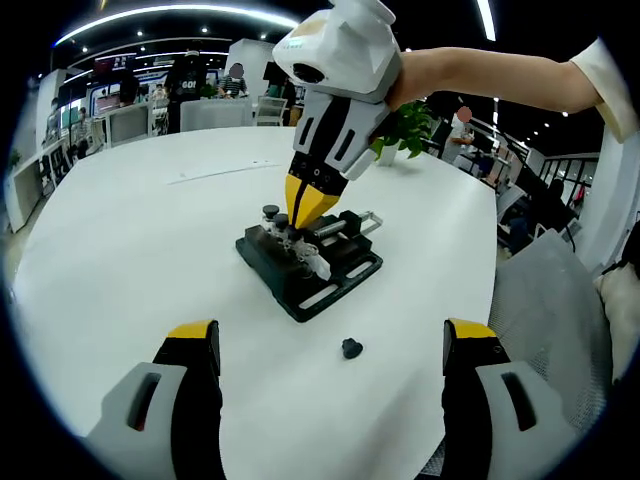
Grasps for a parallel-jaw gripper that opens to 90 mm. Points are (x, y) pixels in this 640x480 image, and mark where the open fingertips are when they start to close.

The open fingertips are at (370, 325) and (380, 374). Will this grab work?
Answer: No

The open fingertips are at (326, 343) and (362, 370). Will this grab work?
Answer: No

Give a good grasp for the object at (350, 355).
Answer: [[332, 336], [368, 360]]

